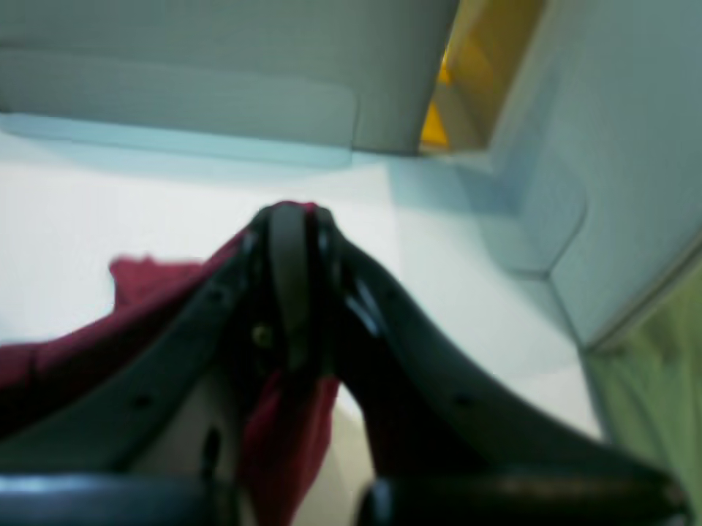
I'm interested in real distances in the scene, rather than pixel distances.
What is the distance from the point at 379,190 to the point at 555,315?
0.268 metres

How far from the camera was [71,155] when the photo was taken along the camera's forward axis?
1.735ft

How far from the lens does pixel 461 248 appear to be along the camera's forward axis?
519 mm

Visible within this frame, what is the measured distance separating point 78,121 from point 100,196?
0.670ft

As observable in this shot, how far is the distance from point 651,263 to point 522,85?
0.312 m

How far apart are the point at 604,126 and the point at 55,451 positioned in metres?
0.491

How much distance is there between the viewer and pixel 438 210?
56.6cm

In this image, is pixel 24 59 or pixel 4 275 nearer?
pixel 4 275

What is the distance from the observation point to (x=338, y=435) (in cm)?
32.4

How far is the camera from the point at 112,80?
544 millimetres

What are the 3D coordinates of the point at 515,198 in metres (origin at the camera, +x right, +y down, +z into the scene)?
(0.219, -0.088, 0.570)

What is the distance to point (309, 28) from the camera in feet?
1.649

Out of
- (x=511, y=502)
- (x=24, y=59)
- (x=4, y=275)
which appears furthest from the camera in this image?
(x=24, y=59)

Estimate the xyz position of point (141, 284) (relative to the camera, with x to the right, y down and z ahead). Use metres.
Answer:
(-0.215, 0.022, 0.390)

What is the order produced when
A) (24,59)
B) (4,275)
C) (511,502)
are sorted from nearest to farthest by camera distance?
(511,502) < (4,275) < (24,59)

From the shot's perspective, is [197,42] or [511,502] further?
[197,42]

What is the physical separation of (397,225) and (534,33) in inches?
11.66

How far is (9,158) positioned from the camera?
503mm

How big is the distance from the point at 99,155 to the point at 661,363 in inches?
28.52

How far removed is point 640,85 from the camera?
0.381m

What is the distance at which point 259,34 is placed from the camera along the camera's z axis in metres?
0.506

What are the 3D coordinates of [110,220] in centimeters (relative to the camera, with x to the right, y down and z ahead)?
(-29.0, -5.2, 45.4)
